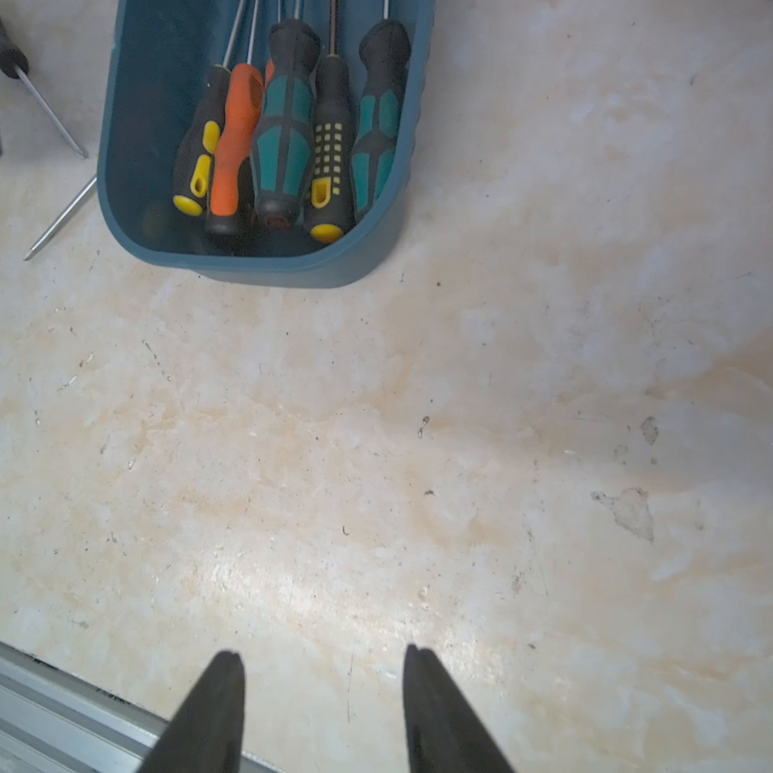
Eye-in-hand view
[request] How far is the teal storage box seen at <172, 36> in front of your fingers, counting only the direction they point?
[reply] around 25.0 cm
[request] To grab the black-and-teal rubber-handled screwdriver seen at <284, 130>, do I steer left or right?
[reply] left
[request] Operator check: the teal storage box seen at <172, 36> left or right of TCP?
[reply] left
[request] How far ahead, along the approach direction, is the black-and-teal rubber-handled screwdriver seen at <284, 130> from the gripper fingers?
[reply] around 17.6 cm
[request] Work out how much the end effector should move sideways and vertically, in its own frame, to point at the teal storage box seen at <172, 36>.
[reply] left: 9.1 cm, then up: 15.6 cm
